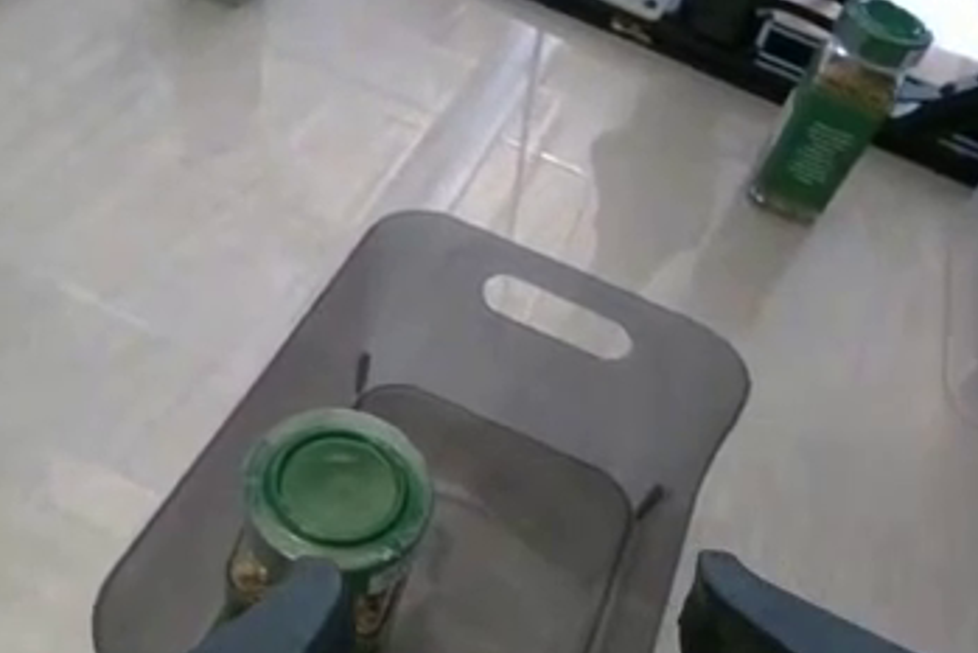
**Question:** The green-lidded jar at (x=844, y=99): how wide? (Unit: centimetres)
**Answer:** roughly 4.7 centimetres

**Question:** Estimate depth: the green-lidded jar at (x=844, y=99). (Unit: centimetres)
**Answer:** 45.3 centimetres or so.

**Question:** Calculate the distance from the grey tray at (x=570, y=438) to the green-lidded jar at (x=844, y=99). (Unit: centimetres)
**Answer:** Roughly 24.6 centimetres in a straight line.

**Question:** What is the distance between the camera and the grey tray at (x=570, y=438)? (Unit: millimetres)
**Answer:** 364 millimetres from the camera.

